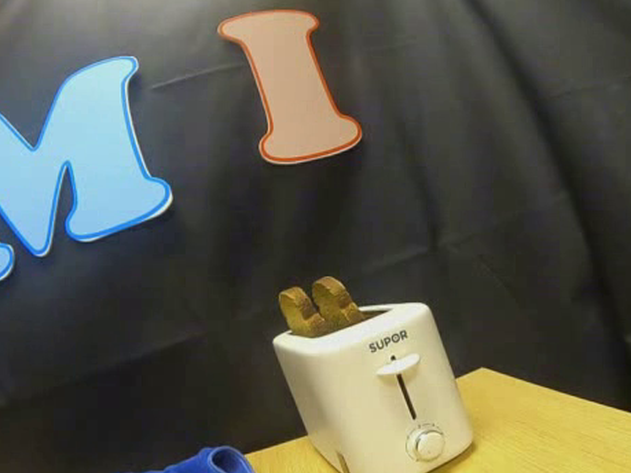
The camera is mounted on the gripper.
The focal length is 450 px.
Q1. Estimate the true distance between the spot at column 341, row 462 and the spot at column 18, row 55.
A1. 87.9 cm.

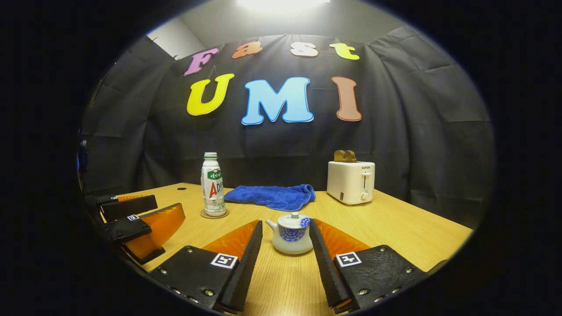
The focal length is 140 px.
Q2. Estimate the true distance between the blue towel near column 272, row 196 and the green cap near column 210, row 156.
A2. 27.7 cm.

